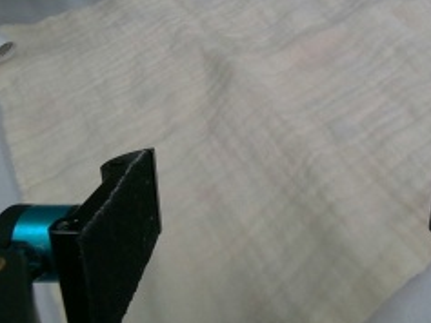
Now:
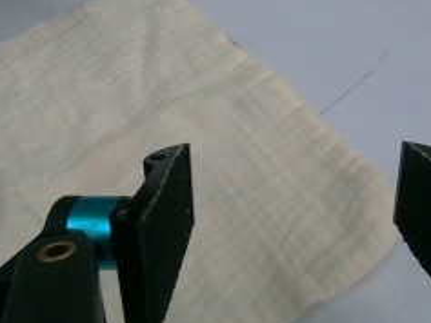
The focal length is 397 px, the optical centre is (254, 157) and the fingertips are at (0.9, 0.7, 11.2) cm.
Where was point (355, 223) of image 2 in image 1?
out of view
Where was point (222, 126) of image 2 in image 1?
[430, 23]
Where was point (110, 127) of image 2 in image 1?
[311, 24]
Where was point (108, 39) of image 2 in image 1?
out of view
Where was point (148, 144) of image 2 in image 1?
[356, 35]
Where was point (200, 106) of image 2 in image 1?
[407, 5]
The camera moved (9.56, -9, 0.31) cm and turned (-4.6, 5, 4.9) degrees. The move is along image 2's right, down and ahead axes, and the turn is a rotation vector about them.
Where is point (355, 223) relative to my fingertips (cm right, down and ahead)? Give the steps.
Match in image 1: out of view, so can't triangulate
Depth ≈ 19.3 cm
Right of the camera = (x - centre x) · depth / focal length = (355 - 254) · 19.3 / 397 = 4.9 cm
Down from the camera = (y - centre y) · depth / focal length = (223 - 157) · 19.3 / 397 = 3.2 cm
Offset = (right, down, depth) - fingertips = (4.9, 3.2, 19.3) - (0.9, 0.7, 11.2) = (4.0, 2.5, 8.1) cm
Would the fingertips close on that exact spot? no
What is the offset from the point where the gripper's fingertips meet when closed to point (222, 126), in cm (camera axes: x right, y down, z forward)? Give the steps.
Match in image 1: (430, 23)
Lens distortion: small
Corrected for the turn = (430, 23) rotated by (4.6, -5, -4.9) degrees = (382, -22)
Shift in x = 382 - 222 = 160 px
Pixels from centre = 382 - 254 = 128 px
Depth = (focal length · move right - pixels from centre · move ahead) / shift = (397 · 9.56 - 128 · 0.31) / 160 = (3795.32 - 39.68) / 160 = 3755.64 / 160 = 23.5 cm
Right of the camera = (x - centre x) · depth / focal length = (222 - 254) · 23.5 / 397 = -1.9 cm
Down from the camera = (y - centre y) · depth / focal length = (126 - 157) · 23.5 / 397 = -1.8 cm
Offset = (right, down, depth) - fingertips = (-1.9, -1.8, 23.5) - (0.9, 0.7, 11.2) = (-2.8, -2.5, 12.3) cm
Would the fingertips close on that exact spot? no
